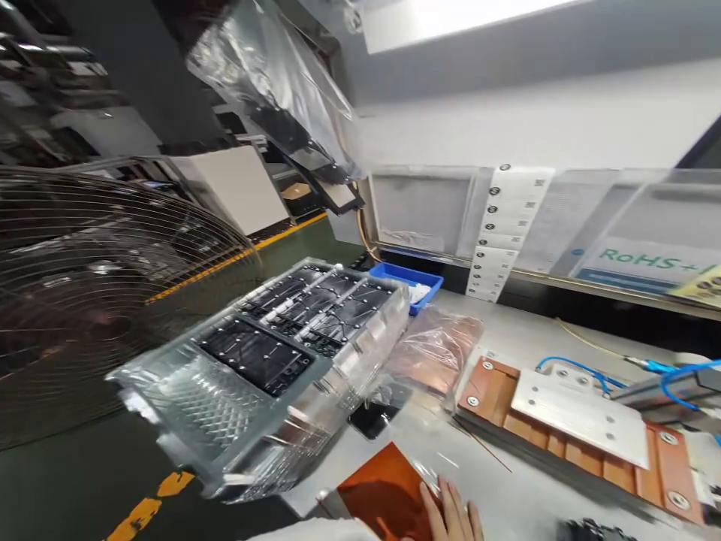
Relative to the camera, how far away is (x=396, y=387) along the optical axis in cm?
50.7

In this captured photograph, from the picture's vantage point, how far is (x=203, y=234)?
7.262ft

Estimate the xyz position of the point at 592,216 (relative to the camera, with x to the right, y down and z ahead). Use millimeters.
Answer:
(412, -127, 397)

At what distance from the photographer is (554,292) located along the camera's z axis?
1.339 metres

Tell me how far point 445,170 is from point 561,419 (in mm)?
617

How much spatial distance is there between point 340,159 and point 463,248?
0.399m

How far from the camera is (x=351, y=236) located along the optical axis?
32.95 inches

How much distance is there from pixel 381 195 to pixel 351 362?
20.64 inches

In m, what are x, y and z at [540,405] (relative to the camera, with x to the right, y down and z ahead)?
(0.302, 0.301, 0.377)

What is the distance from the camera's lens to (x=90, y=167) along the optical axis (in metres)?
2.019

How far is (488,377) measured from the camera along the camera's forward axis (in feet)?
1.478

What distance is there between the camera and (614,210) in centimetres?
37.1

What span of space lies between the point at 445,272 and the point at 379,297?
177.1cm

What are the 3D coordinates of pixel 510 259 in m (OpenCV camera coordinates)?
(0.357, -0.035, 0.543)

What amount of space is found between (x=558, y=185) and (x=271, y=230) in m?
2.775

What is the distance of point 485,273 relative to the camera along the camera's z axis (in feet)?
2.032

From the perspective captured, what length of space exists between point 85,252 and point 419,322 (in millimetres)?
2688

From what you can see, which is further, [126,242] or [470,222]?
[126,242]

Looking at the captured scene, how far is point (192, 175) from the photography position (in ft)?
6.309
